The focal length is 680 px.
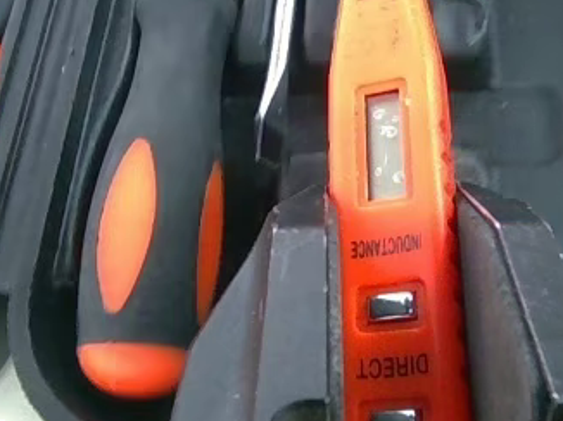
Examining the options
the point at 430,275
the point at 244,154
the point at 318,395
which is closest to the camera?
the point at 318,395

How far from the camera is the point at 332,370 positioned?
62 mm

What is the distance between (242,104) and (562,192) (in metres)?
0.070

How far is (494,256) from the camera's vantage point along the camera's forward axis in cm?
7.3

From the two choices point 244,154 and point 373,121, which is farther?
point 244,154

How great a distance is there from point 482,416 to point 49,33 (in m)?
0.123

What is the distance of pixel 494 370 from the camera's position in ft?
0.233

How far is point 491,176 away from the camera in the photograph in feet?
0.465

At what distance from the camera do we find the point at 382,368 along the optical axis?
8.5 centimetres

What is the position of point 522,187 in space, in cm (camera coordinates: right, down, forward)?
(5.1, -0.5, 14.1)

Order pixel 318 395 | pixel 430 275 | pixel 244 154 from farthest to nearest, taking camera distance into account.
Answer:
pixel 244 154
pixel 430 275
pixel 318 395

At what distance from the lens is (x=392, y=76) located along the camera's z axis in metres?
0.098

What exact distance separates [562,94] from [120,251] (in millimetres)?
99

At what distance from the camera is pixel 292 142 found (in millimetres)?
150

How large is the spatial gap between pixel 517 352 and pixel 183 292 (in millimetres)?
76

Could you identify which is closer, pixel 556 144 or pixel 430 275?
pixel 430 275

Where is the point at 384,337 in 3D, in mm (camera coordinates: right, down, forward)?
(13, 16, 85)

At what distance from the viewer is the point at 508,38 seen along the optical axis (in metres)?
0.154

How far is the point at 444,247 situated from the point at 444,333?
0.011 m

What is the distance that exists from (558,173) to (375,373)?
0.255 feet

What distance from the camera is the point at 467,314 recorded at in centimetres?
8.5

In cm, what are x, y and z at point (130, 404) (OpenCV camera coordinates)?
(-2.7, 3.5, 12.9)
